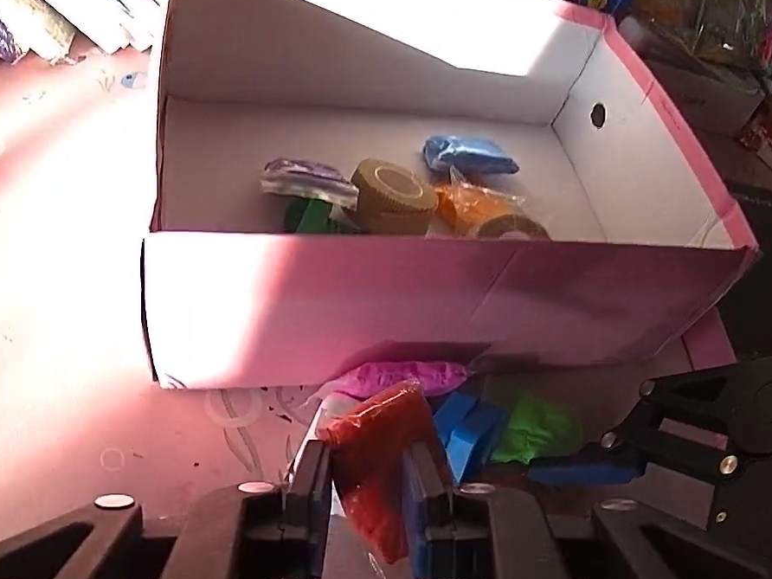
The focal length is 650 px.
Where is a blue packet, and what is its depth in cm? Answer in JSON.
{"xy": [447, 152], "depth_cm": 37.7}
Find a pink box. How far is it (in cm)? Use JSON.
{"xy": [284, 54], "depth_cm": 37.4}
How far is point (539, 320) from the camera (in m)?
0.29
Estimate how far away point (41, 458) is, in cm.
25.1
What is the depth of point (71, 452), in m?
0.26
